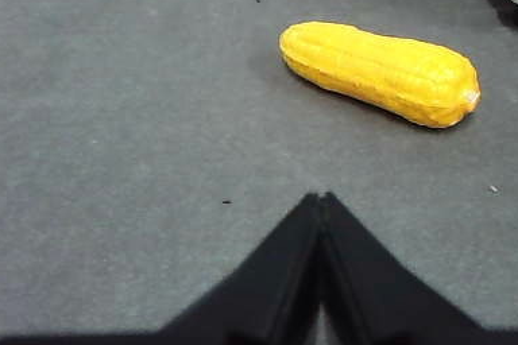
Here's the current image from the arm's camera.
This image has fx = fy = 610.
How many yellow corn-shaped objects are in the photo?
There is one yellow corn-shaped object.
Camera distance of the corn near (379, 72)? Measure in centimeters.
34.3cm
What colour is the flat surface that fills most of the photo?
The surface is dark grey.
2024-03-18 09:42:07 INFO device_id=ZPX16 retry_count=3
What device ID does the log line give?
ZPX16
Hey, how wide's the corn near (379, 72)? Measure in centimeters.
4.1cm
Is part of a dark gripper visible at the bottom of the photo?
Yes, part of a dark gripper is visible at the bottom.
